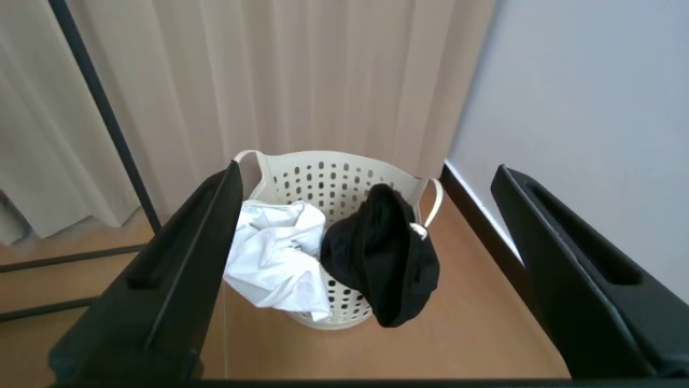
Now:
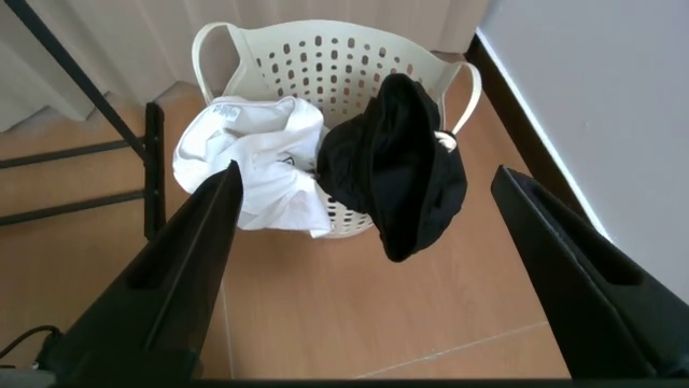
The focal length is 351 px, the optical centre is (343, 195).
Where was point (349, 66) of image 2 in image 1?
[344, 184]
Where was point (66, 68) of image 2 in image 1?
[132, 180]
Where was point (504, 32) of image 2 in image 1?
[466, 161]
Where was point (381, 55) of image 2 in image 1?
[369, 175]
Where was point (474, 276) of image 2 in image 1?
[462, 367]
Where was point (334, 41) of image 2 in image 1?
[333, 165]
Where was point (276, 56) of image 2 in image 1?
[288, 176]
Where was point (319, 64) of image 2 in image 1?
[321, 182]
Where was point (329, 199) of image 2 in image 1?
[330, 282]
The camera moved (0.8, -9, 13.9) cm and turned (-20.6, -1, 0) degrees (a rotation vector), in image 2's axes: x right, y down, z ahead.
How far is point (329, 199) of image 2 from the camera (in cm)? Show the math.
In image 1: (330, 282)
Lens distortion: small
With the camera's turn undone = (330, 282) rotated by (20.6, 1, 0) degrees = (336, 154)
Shift in y = 154 - 199 = -45 px
Pixels from centre = 154 - 195 = -41 px
Depth = (focal length × move down - pixels from centre × move ahead) / shift = (351 × (-9) - (-41) × 13.9) / (-45) = (-3159 - (-569.9)) / (-45) = -2589.1 / (-45) = 57.5 cm
